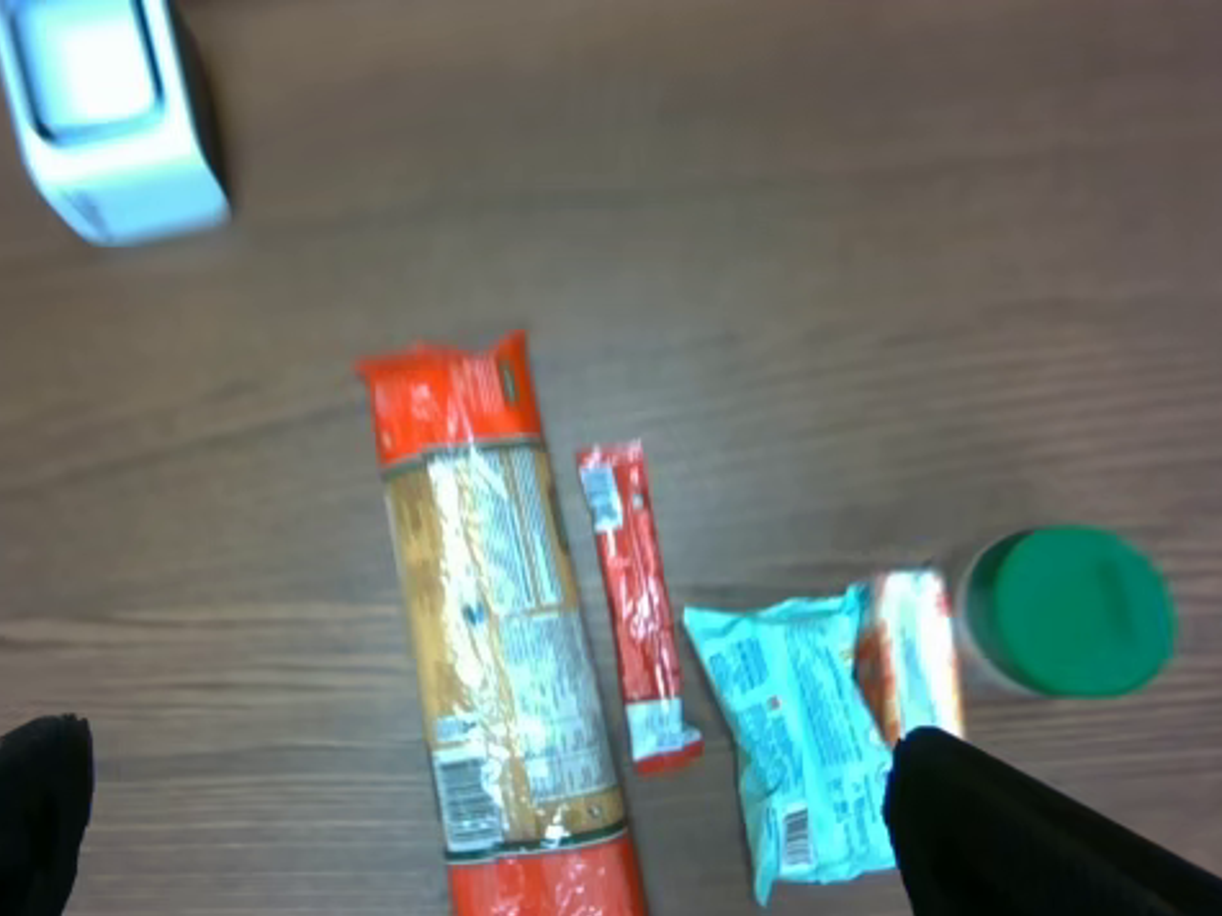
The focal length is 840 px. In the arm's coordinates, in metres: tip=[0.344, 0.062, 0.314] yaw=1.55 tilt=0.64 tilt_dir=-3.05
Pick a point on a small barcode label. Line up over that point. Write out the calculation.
Small barcode label: at (474, 814)
Spot straight below the gripper: (543, 669)
Offset right in the picture ≈ -0.031 m
Offset up in the picture ≈ -0.063 m
Picture right, in the arm's axes = (cos(yaw), sin(yaw)) = (cos(1.55), sin(1.55)) = (0.021, 1.000)
Picture up, in the arm's axes = (-sin(yaw), cos(yaw)) = (-1.000, 0.021)
Move = offset right × picture right + offset up × picture up = -0.031 × (0.021, 1.000) + (-0.063) × (-1.000, 0.021) = (0.062, -0.032) m
Goal = tip + move = (0.344, 0.062) + (0.062, -0.032) = (0.406, 0.030) m
Length of the move = √(0.062² + (-0.032)²) = 0.070 m
Lined up before the move (within 0.02 m)? 0.070 ≥ 0.02, so no
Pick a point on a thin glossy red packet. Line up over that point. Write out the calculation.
Thin glossy red packet: at (667, 744)
Spot straight below the gripper: (543, 669)
Offset right in the picture ≈ 0.057 m
Offset up in the picture ≈ -0.033 m
Picture right, in the arm's axes = (cos(yaw), sin(yaw)) = (cos(1.55), sin(1.55)) = (0.021, 1.000)
Picture up, in the arm's axes = (-sin(yaw), cos(yaw)) = (-1.000, 0.021)
Move = offset right × picture right + offset up × picture up = 0.057 × (0.021, 1.000) + (-0.033) × (-1.000, 0.021) = (0.034, 0.056) m
Goal = tip + move = (0.344, 0.062) + (0.034, 0.056) = (0.378, 0.118) m
Length of the move = √(0.034² + 0.056²) = 0.066 m
Lined up before the move (within 0.02 m)? 0.066 ≥ 0.02, so no
